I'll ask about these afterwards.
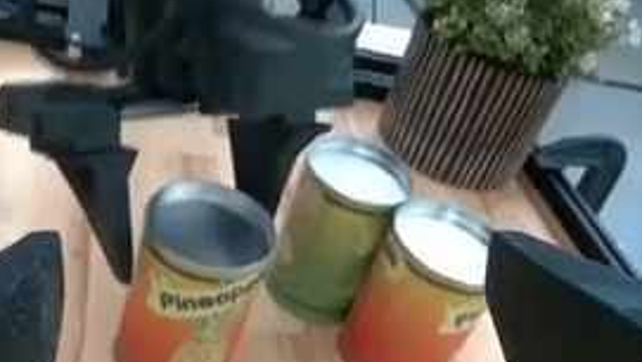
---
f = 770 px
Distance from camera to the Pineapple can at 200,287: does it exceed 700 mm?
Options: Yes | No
No

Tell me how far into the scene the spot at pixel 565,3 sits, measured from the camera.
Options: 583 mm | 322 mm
583 mm

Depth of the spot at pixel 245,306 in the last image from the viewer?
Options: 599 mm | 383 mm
383 mm

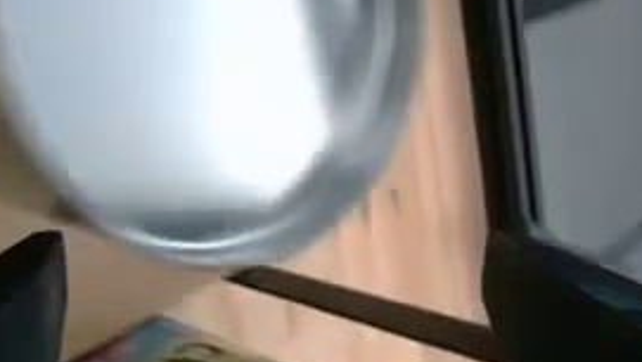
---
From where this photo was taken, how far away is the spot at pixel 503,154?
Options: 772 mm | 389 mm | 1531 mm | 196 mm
389 mm

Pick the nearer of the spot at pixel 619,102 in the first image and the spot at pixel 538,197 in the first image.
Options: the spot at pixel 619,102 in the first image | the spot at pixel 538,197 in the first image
the spot at pixel 538,197 in the first image

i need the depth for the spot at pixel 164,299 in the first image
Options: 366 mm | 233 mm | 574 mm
366 mm

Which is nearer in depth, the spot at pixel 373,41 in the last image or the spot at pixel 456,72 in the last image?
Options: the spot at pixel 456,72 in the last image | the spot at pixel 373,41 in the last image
the spot at pixel 373,41 in the last image

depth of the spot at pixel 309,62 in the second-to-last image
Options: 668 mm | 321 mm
321 mm

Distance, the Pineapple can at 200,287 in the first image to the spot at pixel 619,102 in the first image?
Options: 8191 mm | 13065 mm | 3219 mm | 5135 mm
3219 mm

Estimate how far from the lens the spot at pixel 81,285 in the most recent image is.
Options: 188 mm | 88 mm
188 mm

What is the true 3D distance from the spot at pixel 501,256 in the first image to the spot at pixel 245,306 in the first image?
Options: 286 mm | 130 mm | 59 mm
286 mm

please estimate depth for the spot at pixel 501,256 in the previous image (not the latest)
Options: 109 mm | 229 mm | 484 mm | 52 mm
109 mm

